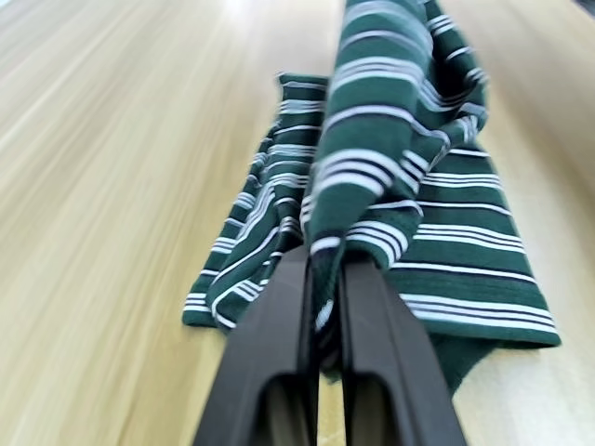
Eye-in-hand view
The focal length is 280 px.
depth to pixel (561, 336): 138 mm
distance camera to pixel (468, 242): 155 mm
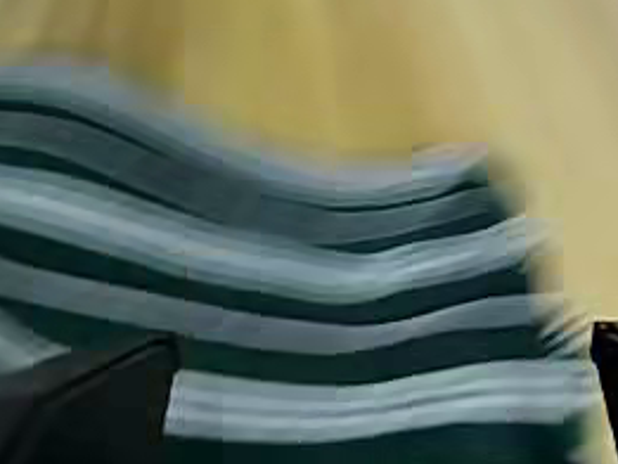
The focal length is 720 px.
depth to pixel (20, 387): 76 mm
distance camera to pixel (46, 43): 219 mm
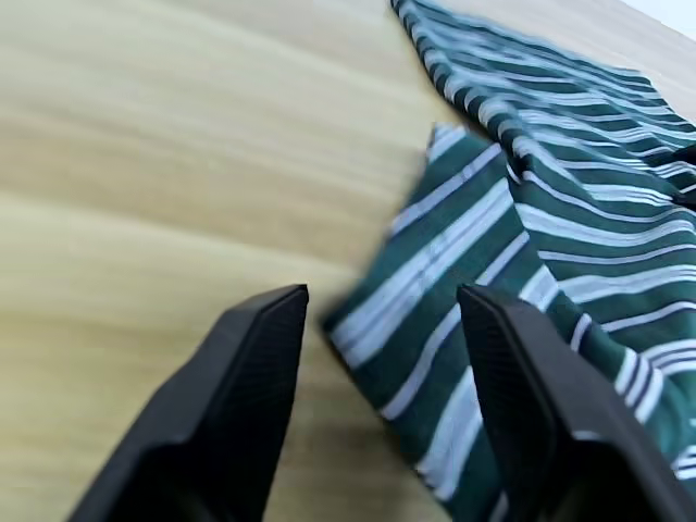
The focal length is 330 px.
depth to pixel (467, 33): 254 mm
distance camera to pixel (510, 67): 248 mm
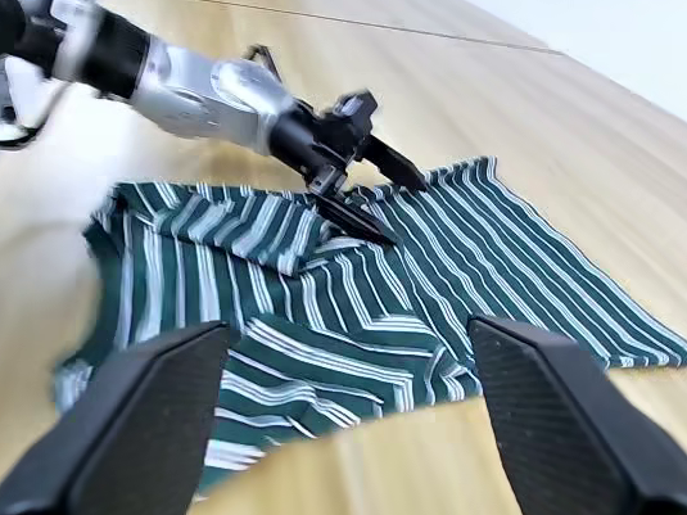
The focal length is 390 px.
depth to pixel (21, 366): 227 mm
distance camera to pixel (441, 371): 244 mm
